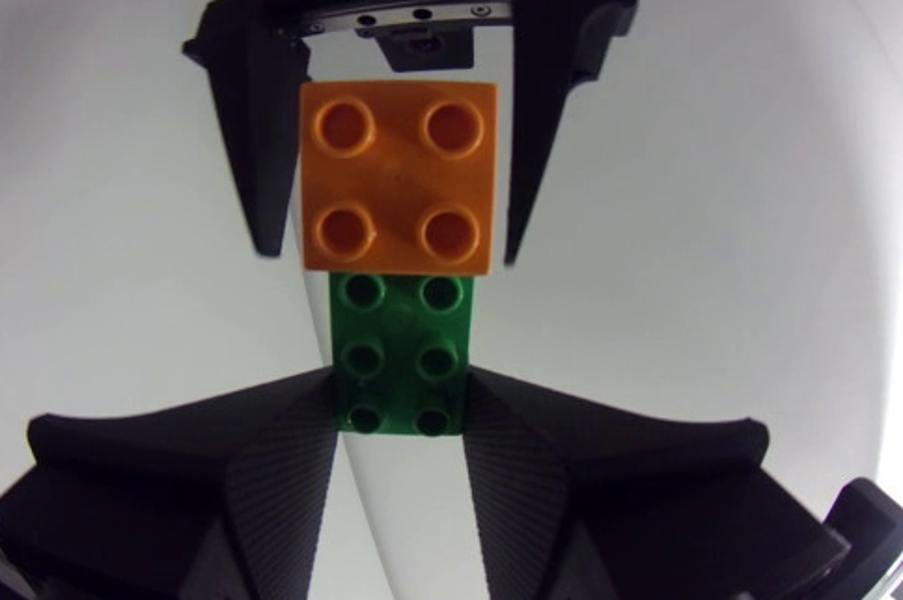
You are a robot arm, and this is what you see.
What depth would a depth sensor at the camera report for the green brick seen at (398, 313)? (in cm)
9.4 cm
What's the depth of the orange brick seen at (398, 136) in this frame? (in cm)
7.7 cm
Is the orange brick seen at (398, 136) more than 5 cm wide, edge to edge? Write 1 for yes and 0 for no.
0
